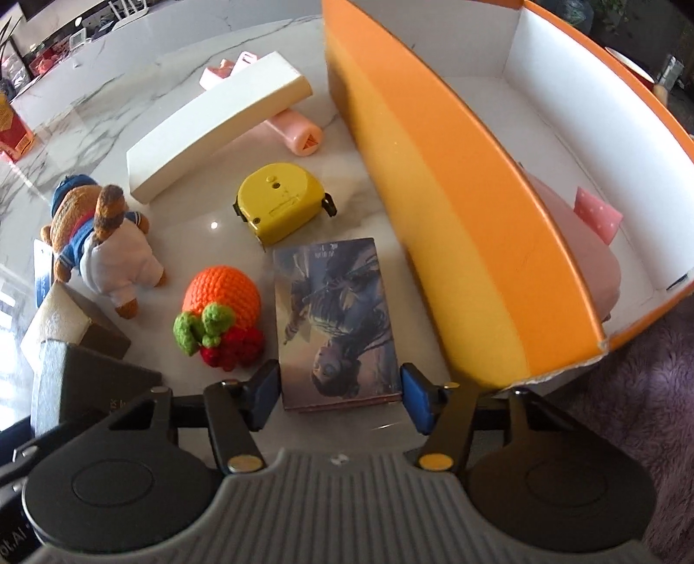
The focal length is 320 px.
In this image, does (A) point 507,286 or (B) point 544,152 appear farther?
(B) point 544,152

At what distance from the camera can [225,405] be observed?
81mm

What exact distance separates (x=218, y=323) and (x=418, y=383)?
9.1 centimetres

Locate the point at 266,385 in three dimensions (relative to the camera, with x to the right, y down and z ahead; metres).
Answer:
(-0.027, 0.034, 0.113)

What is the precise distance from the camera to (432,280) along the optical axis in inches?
6.30

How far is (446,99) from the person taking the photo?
0.092 meters

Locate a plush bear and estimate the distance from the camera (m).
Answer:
(104, 243), 0.142 m

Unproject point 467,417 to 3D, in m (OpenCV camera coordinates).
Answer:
(0.032, 0.032, 0.075)

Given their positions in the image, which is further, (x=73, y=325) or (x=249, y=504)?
(x=73, y=325)

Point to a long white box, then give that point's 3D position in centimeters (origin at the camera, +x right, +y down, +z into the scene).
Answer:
[217,126], at (-8.7, -11.6, 19.5)

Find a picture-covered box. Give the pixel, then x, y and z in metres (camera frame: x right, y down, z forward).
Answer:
[336,317], at (-0.002, 0.012, 0.159)

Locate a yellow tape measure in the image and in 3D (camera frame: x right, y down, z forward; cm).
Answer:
(282, 202), at (-3.6, -5.6, 19.4)

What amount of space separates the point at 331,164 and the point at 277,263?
4.08 inches

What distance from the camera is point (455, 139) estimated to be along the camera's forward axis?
0.096 m

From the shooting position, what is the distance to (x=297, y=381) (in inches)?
5.82

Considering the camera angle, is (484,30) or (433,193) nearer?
(433,193)

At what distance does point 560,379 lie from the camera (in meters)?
0.165

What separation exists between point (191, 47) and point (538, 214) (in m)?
0.549

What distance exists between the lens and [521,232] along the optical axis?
8.0 centimetres

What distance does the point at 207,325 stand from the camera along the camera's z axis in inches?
5.56

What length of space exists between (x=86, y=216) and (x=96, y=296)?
0.207 ft

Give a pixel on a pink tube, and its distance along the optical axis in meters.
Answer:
[299,135], 0.215 meters

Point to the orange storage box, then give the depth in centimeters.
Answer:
(456,208), 11.4 centimeters
